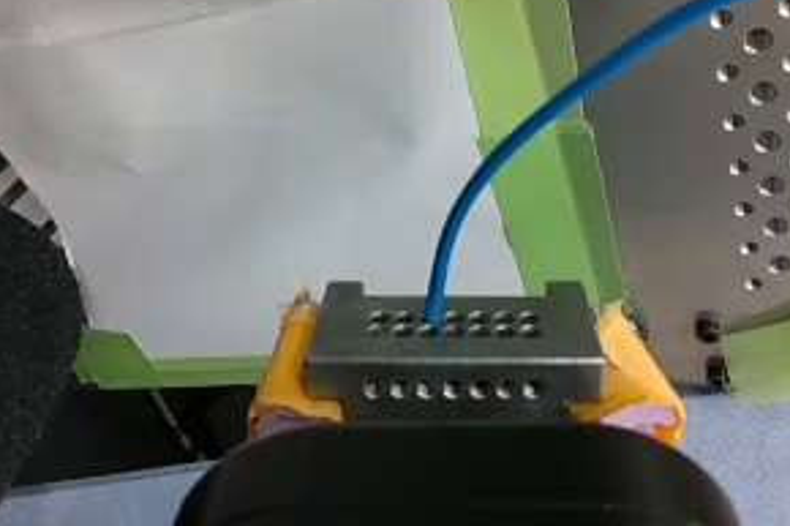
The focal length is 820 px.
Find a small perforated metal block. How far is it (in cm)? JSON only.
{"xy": [510, 361], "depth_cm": 11.2}
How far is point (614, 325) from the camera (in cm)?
12.6
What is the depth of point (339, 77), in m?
0.31
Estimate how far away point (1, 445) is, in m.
0.40
